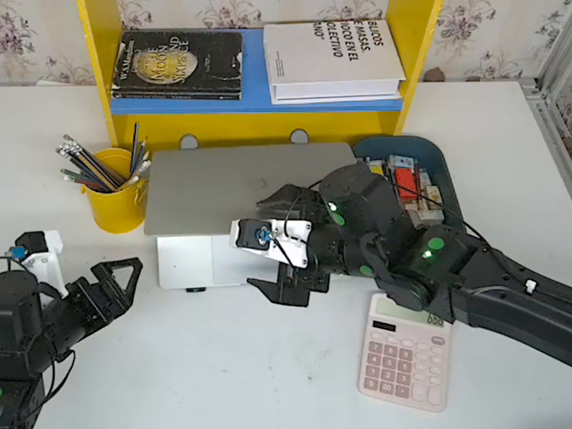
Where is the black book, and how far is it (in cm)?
(207, 65), 103.6 cm
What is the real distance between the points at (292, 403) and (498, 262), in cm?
41.9
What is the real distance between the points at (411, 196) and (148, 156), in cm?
45.1
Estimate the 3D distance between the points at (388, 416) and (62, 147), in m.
0.608
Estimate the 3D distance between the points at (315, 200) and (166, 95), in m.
0.356
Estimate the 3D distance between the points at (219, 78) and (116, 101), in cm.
17.6
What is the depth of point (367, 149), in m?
1.049
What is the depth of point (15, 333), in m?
0.606
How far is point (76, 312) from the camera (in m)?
0.712
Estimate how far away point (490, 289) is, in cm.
52.9
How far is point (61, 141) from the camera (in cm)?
92.5
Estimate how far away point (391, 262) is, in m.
0.602
